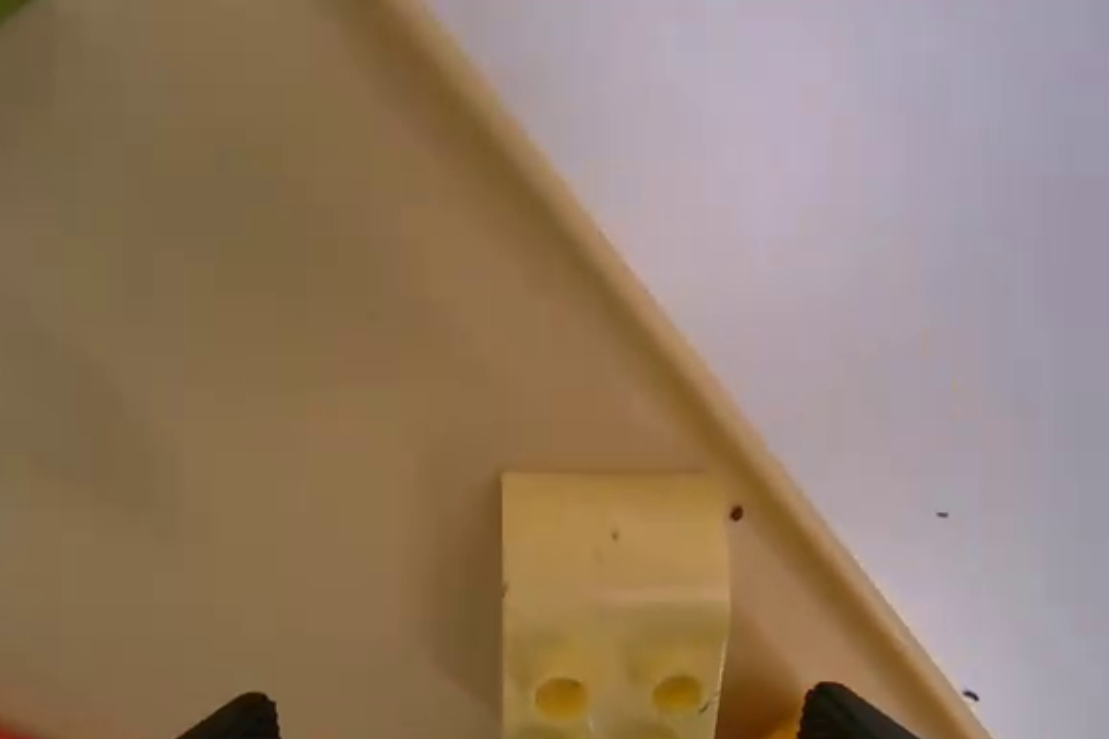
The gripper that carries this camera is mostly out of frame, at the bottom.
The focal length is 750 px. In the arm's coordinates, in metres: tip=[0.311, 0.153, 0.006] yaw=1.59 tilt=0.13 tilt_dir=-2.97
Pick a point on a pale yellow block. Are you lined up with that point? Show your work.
Pale yellow block: pixel (616, 645)
Spot straight below the gripper: (543, 670)
Error right in the picture ≈ 0.010 m
Error up in the picture ≈ 0.004 m
Picture right, in the arm's axes = (cos(yaw), sin(yaw)) = (cos(1.59), sin(1.59)) = (-0.019, 1.000)
Picture up, in the arm's axes = (-sin(yaw), cos(yaw)) = (-1.000, -0.019)
Move = error right × picture right + error up × picture up = 0.010 × (-0.019, 1.000) + 0.004 × (-1.000, -0.019) = (-0.004, 0.010) m
Goal = tip + move = (0.311, 0.153) + (-0.004, 0.010) = (0.307, 0.163) m
Distance to move = √((-0.004)² + 0.010²) = 0.011 m
Lined up (within 0.02 m)? 0.011 < 0.02, so yes
